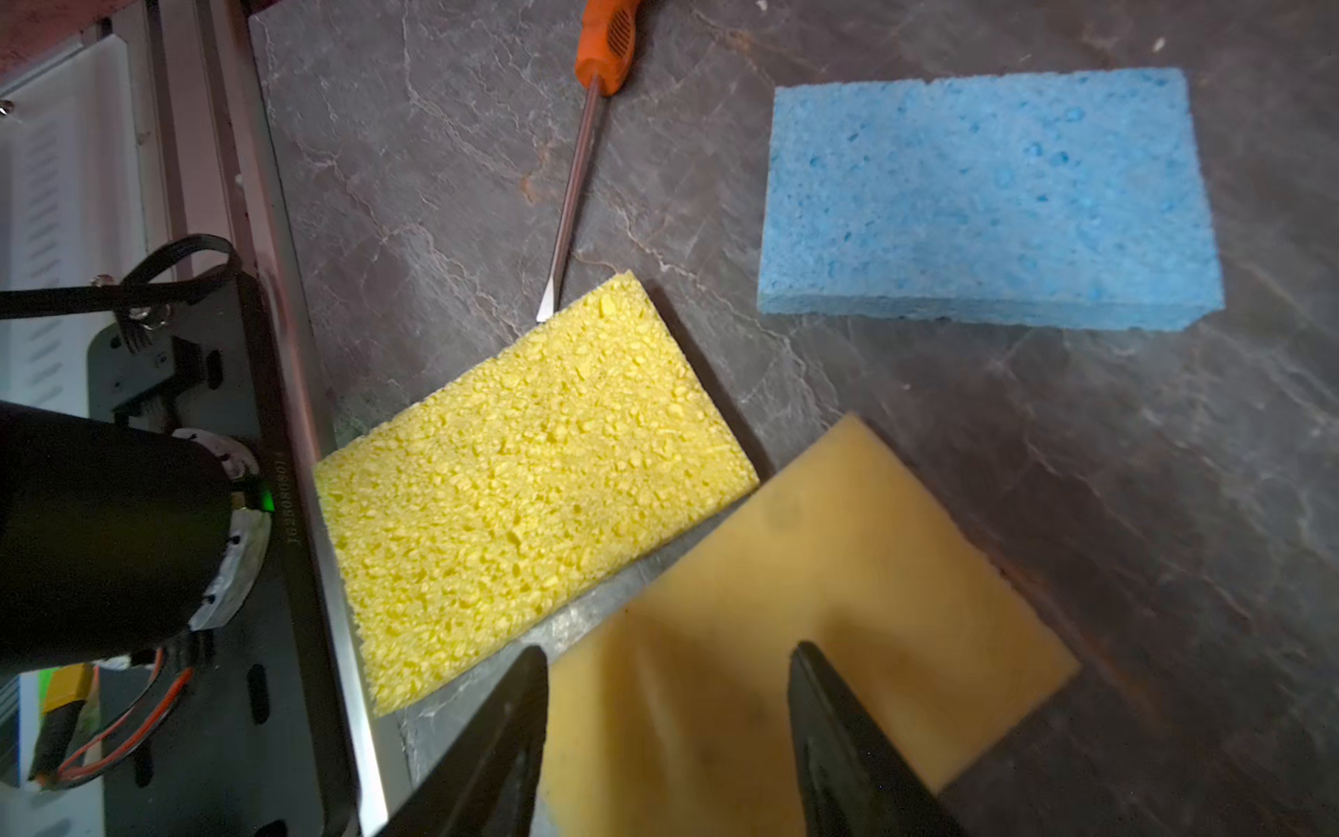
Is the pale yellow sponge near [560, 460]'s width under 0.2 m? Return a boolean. True
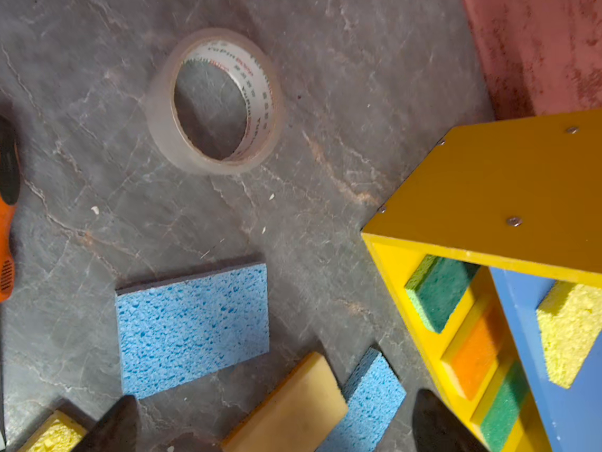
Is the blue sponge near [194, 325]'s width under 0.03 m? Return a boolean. False
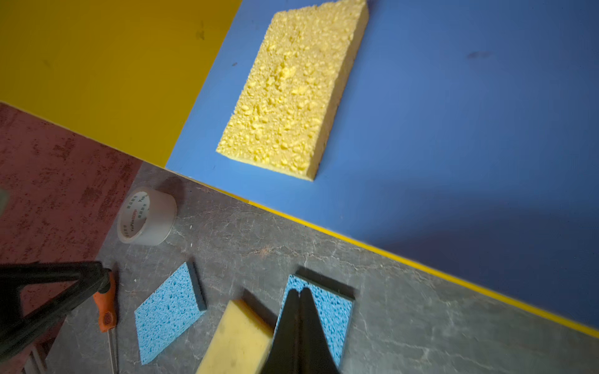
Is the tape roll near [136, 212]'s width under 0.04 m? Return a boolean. False
